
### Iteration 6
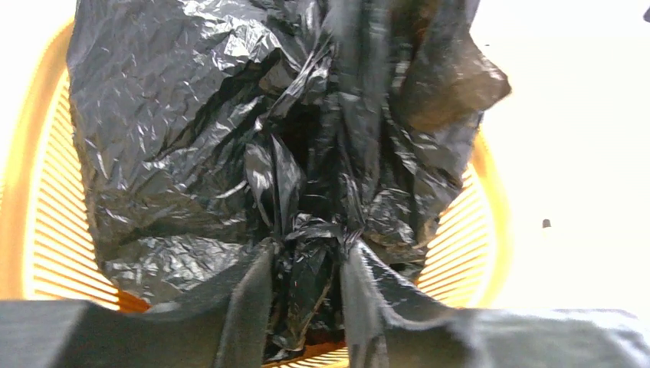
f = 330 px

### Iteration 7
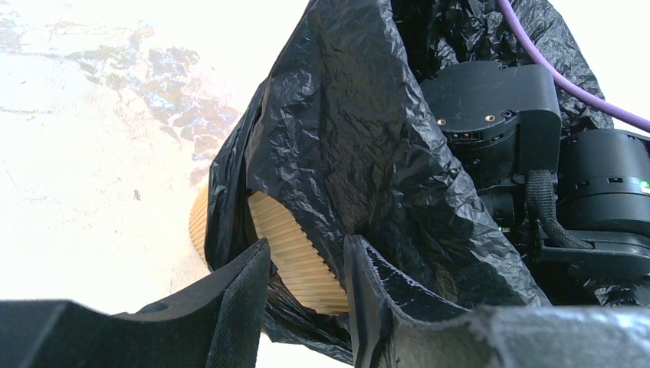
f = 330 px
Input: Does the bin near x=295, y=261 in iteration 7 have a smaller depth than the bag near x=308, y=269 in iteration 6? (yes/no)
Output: No
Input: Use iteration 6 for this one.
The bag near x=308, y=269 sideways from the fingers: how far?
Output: 0.1 cm to the left
